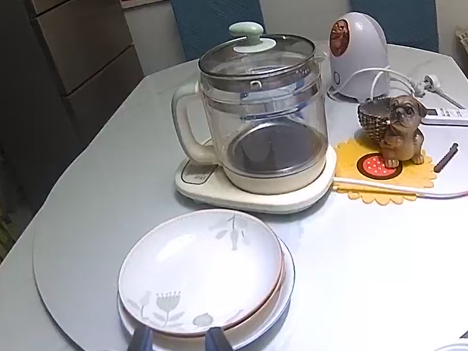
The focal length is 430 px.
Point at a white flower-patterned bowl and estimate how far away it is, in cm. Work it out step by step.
Pixel: (204, 269)
Edge pixels: (119, 295), (281, 249)
Span in pixels = sqrt((281 - 119)^2 + (295 - 249)^2) = 168 px
Actual span ≈ 18.6 cm
Distance = focal length * actual span / span in pixels = 430 * 18.6 / 168 = 47.6 cm
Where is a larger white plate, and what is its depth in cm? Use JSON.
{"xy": [179, 347], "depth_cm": 41.7}
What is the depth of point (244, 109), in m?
0.48
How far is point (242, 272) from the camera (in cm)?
48.2
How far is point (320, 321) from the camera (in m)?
0.43
